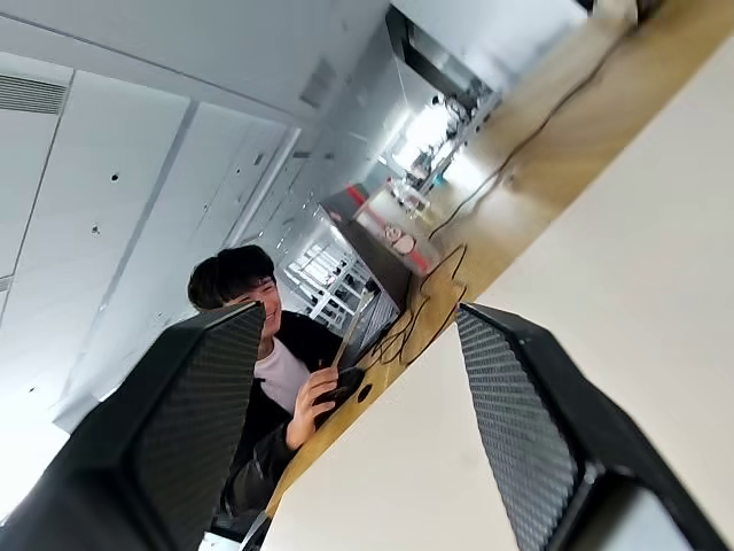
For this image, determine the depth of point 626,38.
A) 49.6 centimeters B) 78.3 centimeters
A) 49.6 centimeters
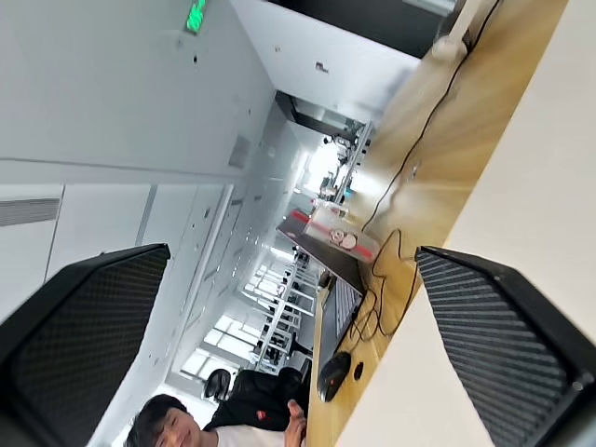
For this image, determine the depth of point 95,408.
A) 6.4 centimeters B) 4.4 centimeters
A) 6.4 centimeters
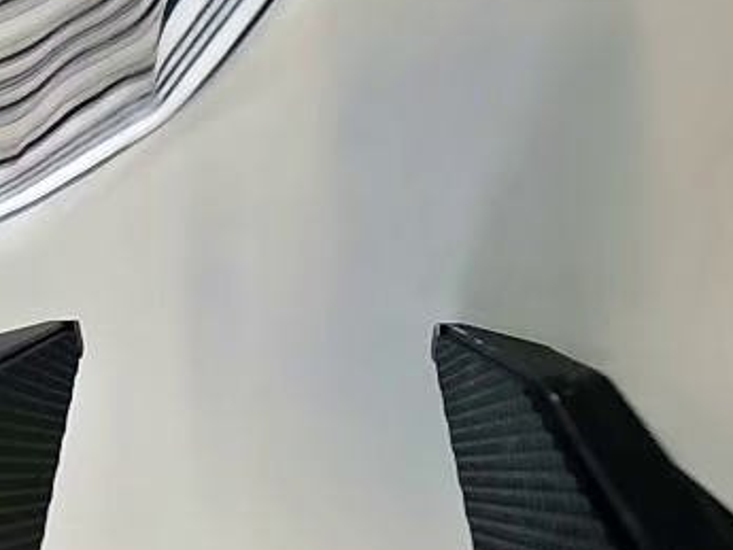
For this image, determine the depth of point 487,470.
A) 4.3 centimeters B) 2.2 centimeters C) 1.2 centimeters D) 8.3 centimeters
D) 8.3 centimeters
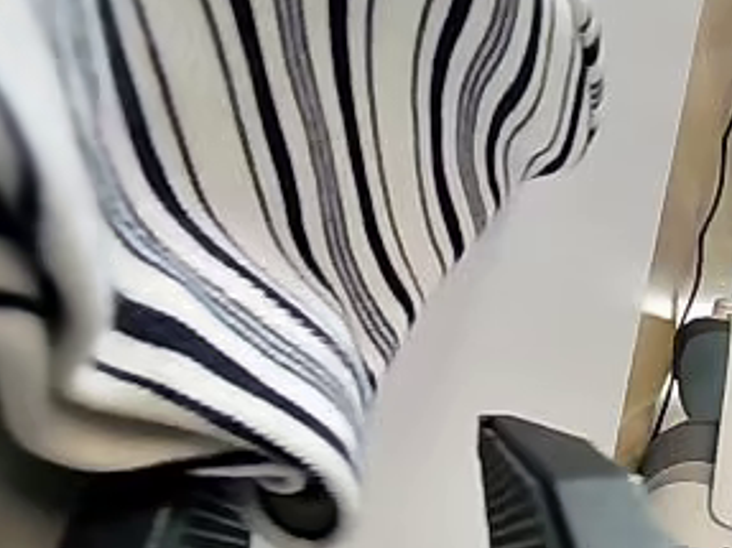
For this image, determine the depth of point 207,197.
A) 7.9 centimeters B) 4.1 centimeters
A) 7.9 centimeters
